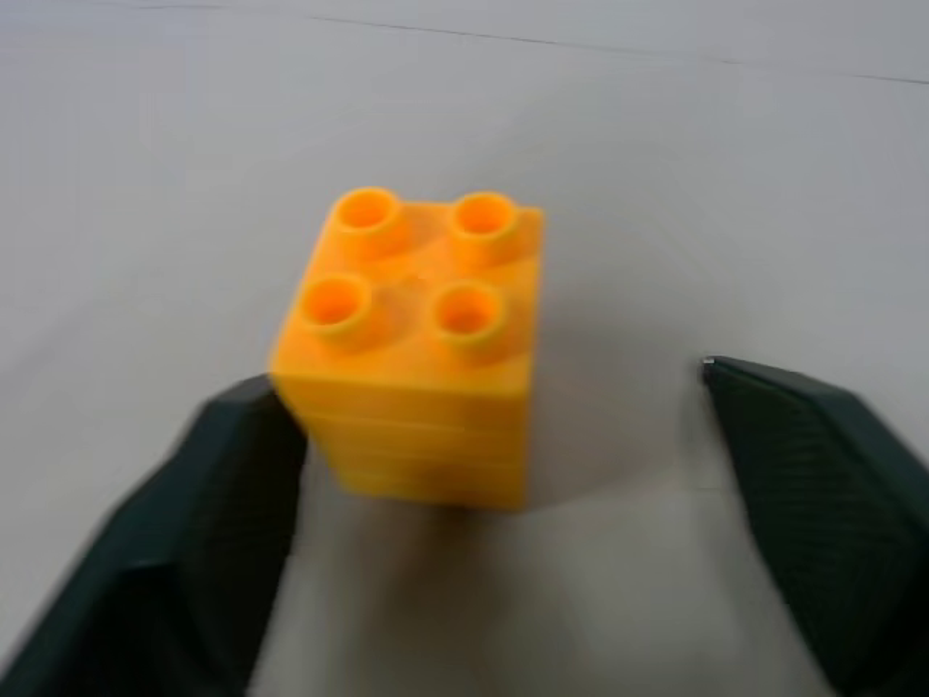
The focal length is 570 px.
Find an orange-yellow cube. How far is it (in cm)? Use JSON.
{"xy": [412, 350], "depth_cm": 6.9}
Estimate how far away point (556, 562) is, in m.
0.089
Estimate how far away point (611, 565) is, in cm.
8.9
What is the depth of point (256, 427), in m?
0.073
